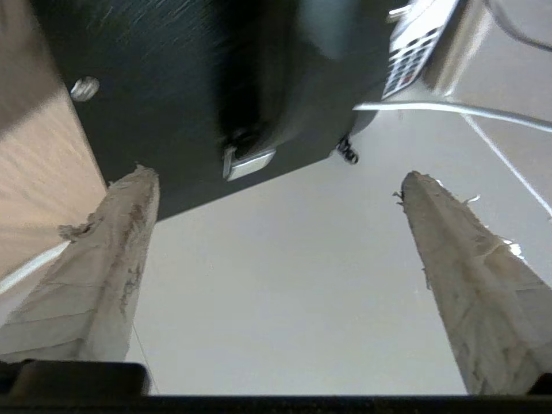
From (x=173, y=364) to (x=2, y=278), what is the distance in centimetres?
26.0

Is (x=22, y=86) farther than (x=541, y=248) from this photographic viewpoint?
No

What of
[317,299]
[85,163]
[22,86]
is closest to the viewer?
[22,86]

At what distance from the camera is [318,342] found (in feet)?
1.56

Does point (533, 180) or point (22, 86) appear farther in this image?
point (533, 180)

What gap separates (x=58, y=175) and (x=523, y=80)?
0.47 metres

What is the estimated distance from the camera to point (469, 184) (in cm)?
50.8

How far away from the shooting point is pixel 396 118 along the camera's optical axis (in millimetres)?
552

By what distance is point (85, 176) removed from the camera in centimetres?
39.8

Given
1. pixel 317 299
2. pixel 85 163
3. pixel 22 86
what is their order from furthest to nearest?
pixel 317 299, pixel 85 163, pixel 22 86

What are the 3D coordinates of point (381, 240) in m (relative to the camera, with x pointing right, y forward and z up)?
(0.139, 0.501, -0.044)

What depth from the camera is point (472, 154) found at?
0.51 m

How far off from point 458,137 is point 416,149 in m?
0.06

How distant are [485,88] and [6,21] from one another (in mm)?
447

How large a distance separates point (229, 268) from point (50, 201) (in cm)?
24.1

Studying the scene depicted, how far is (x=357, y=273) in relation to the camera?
19.39 inches

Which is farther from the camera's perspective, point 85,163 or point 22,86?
point 85,163

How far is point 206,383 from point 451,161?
444 mm

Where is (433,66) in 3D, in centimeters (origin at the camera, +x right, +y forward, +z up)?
(19.6, 47.6, 17.6)

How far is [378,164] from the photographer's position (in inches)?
21.00

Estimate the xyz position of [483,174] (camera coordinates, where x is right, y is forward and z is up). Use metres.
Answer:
(0.274, 0.508, 0.043)

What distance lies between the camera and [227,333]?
49.6 cm

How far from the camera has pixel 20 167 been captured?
336 mm
